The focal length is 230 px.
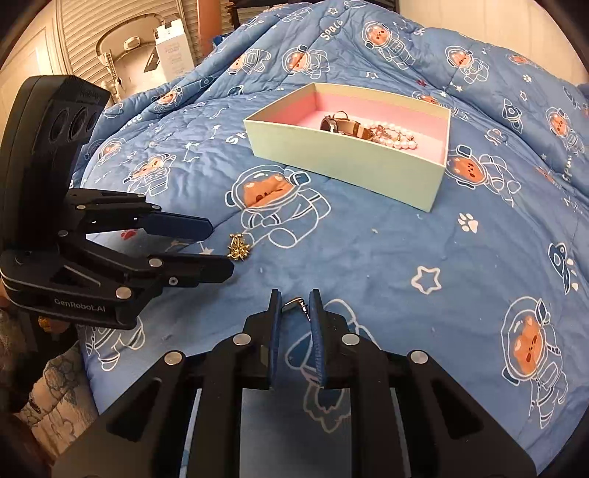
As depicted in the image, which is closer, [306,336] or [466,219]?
[306,336]

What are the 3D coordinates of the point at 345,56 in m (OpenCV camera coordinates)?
(0.114, -0.400, 0.371)

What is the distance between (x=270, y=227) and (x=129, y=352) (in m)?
0.140

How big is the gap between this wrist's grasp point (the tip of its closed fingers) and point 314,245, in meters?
0.042

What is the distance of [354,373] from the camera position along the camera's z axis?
66 millimetres

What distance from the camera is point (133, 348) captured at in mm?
108

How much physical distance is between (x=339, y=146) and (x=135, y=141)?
0.437 m

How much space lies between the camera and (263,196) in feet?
0.650

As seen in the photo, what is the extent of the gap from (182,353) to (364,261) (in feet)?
0.381

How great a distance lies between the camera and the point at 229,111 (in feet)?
1.185

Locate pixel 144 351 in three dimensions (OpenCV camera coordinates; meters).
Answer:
(-0.095, 0.073, 0.107)

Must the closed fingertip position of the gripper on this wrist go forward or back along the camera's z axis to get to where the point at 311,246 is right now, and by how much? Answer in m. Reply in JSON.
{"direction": "forward", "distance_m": 0.025}

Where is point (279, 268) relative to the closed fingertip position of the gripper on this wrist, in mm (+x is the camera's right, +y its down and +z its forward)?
(-11, -16, 15)

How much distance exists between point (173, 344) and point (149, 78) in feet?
5.419

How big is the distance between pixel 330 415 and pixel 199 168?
0.260 metres

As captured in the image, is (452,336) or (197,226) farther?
(197,226)

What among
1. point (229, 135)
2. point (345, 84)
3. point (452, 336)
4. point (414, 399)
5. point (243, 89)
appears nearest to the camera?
point (414, 399)

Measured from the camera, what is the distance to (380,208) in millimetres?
171

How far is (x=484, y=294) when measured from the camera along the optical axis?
0.109 metres

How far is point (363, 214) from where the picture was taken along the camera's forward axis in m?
0.169

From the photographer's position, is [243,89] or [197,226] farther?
[243,89]

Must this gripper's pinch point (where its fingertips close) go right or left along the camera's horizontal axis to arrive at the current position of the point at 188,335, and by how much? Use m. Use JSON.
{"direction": "left", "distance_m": 0.065}

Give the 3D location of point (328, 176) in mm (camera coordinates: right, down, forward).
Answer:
(33, -58, 207)

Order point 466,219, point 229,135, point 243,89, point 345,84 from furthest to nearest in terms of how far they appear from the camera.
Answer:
point 243,89
point 345,84
point 229,135
point 466,219

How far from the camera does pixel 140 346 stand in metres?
0.109

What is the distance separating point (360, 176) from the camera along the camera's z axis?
18.4 centimetres

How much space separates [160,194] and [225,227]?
104 millimetres
